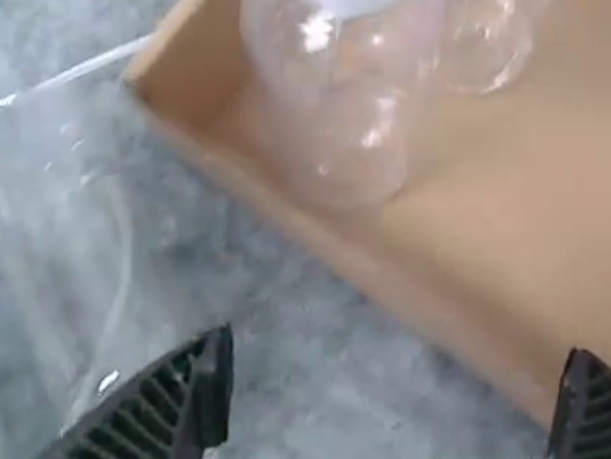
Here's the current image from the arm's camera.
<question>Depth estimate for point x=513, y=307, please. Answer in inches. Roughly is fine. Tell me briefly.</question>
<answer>Somewhere near 9 inches.</answer>
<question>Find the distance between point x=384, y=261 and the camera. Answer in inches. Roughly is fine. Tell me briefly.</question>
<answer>9 inches, roughly.</answer>
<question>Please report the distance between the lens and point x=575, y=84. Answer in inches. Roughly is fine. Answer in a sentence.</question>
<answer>I'd estimate 9 inches.</answer>
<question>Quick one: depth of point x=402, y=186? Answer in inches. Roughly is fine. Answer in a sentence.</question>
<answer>It's 9 inches away.</answer>
